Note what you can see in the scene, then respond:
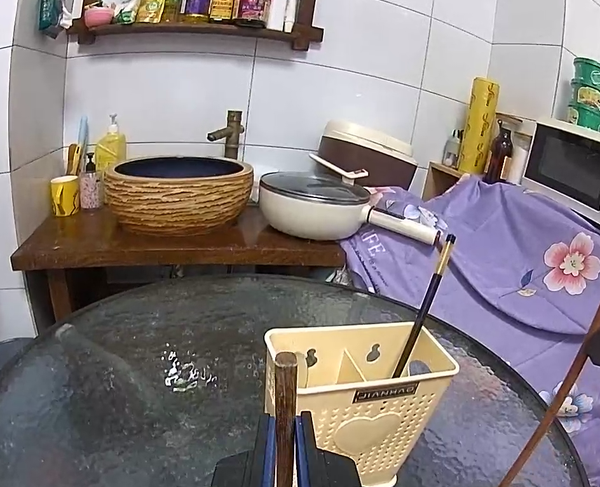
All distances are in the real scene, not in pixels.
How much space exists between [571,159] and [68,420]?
1256mm

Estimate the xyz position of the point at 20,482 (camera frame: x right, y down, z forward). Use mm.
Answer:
(-273, 214, 249)

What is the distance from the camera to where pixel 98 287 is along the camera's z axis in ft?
3.28

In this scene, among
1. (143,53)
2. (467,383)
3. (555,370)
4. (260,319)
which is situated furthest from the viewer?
(143,53)

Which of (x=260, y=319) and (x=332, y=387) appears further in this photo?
(x=260, y=319)

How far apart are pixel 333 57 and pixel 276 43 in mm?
193

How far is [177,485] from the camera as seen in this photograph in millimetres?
296

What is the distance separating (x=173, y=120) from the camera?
1148mm

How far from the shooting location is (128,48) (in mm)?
1023

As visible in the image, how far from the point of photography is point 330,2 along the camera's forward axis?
1.13 meters

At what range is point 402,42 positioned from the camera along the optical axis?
1234 mm

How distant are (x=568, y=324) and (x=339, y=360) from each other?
0.68 meters

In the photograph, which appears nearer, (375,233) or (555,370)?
(555,370)

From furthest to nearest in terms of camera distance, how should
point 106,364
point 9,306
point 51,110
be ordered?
point 51,110 → point 9,306 → point 106,364

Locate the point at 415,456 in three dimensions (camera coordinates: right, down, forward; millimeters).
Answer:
(131, 229, 368)

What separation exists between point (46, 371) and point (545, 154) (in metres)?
1.30

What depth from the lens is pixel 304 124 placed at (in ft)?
4.15

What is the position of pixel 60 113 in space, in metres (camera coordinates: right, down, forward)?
(-0.715, -0.438, 0.989)

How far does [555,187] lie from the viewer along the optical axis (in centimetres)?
96.5

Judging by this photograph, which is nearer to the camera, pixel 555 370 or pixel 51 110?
pixel 555 370

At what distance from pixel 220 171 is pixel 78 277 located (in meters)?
0.49

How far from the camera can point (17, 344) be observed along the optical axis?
0.80 metres

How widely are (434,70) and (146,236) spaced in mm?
1147
